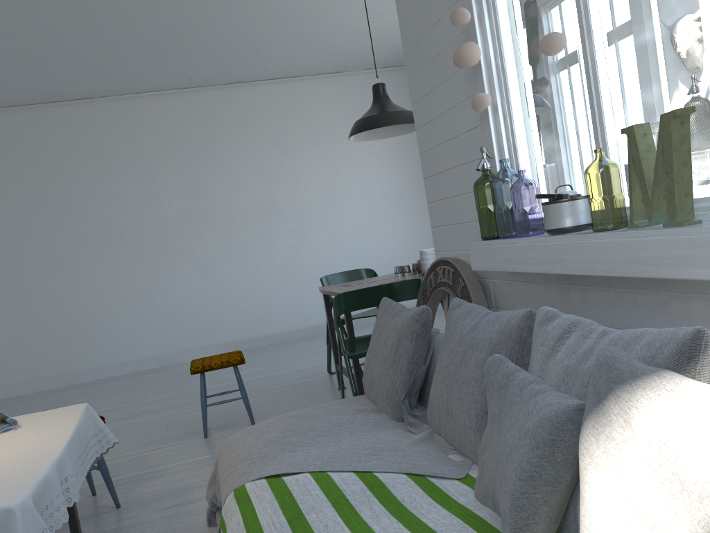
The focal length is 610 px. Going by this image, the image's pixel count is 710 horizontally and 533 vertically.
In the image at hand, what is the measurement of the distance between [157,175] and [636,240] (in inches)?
297

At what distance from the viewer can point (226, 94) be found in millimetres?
8522

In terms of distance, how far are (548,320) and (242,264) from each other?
7.20m

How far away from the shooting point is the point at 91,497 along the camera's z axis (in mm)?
3834

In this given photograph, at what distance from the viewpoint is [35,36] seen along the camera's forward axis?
5.79 metres

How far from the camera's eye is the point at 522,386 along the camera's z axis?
1646 mm

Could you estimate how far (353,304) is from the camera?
4051 millimetres

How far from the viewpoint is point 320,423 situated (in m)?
2.71

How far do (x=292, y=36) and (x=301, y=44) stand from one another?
0.33 metres

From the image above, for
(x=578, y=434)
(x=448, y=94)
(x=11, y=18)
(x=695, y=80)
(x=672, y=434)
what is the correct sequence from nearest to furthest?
(x=672, y=434), (x=578, y=434), (x=695, y=80), (x=448, y=94), (x=11, y=18)

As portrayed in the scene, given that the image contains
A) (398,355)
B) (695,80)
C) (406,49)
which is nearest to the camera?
(695,80)

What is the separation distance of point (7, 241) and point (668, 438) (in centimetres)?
851

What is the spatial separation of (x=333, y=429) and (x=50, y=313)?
6693 mm

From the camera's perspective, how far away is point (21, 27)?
554 cm

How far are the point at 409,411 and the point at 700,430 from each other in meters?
1.53

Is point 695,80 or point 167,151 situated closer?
point 695,80

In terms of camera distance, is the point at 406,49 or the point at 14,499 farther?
the point at 406,49

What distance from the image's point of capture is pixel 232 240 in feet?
28.2

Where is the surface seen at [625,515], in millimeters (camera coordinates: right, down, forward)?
(501, 441, 1141)

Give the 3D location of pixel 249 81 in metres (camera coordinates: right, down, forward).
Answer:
(-1.46, -2.73, 8.57)

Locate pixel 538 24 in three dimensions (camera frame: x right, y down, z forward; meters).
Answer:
(0.72, -1.00, 2.42)

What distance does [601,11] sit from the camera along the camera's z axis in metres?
2.06

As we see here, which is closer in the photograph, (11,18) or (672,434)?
(672,434)
